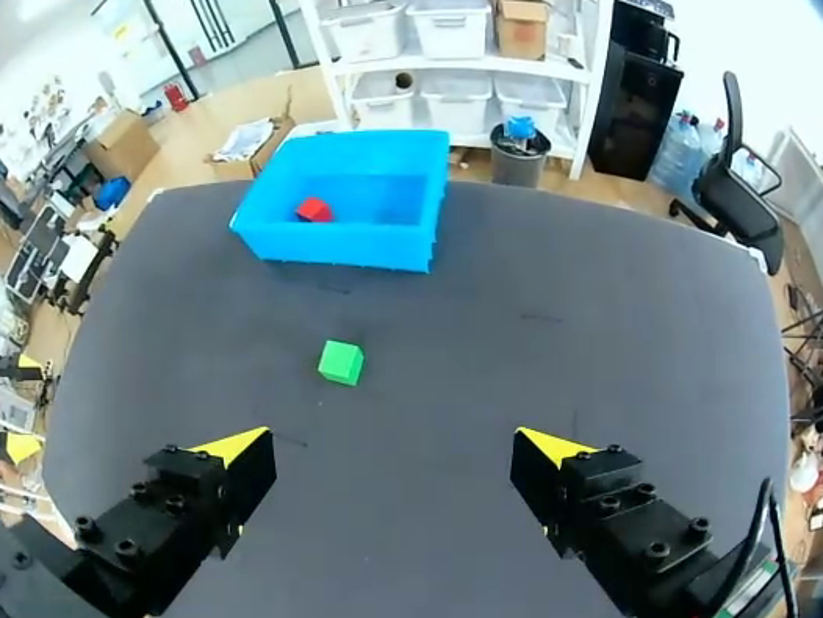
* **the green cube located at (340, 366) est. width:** 4 cm.
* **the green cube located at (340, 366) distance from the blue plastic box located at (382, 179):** 27 cm.
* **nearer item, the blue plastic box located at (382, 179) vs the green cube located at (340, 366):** The green cube.
